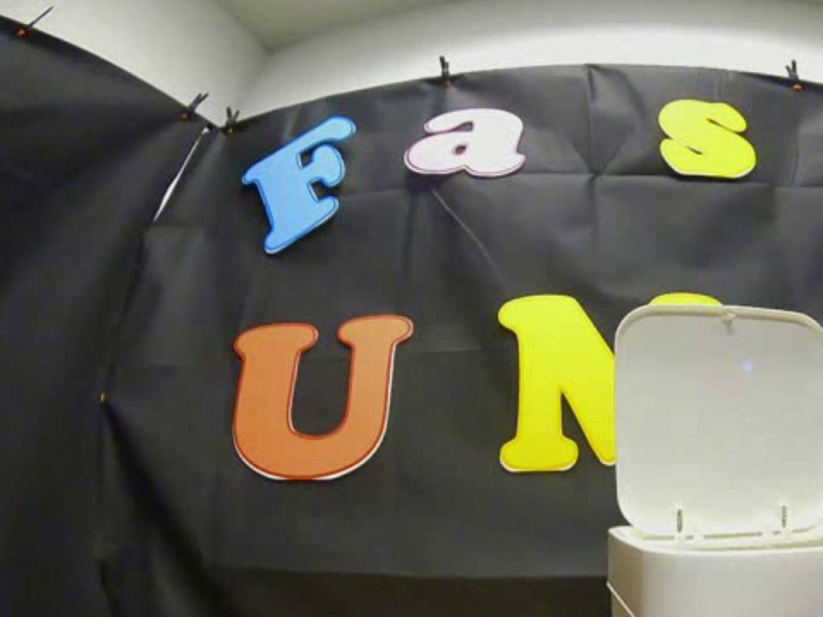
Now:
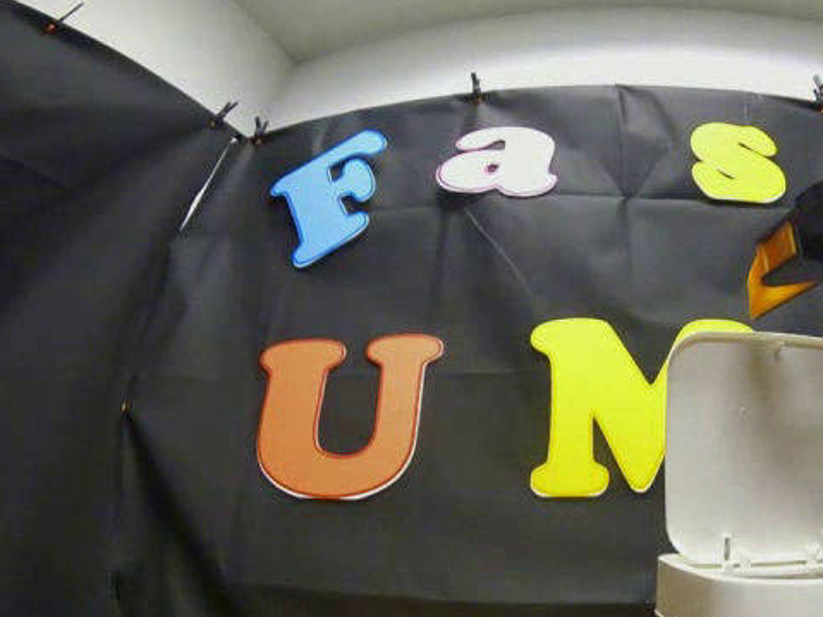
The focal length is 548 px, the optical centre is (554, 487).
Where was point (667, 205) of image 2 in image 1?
[635, 181]
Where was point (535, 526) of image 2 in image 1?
[504, 501]
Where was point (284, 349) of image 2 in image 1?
[257, 334]
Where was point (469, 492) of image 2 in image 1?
[440, 469]
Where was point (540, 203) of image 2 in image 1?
[508, 183]
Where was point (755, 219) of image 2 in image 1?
[723, 193]
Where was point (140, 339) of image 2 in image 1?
[116, 330]
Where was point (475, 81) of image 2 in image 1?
[443, 65]
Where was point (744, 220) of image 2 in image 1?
[712, 195]
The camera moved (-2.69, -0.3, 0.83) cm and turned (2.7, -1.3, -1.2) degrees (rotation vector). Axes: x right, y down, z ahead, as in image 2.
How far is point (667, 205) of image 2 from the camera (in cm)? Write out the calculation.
Same point in image 1: (635, 181)
Lens distortion: too large to triangulate
Estimated depth ≈ 84.7 cm
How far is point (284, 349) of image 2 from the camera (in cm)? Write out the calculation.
Same point in image 1: (257, 334)
Lens distortion: too large to triangulate
Estimated depth ≈ 83.1 cm
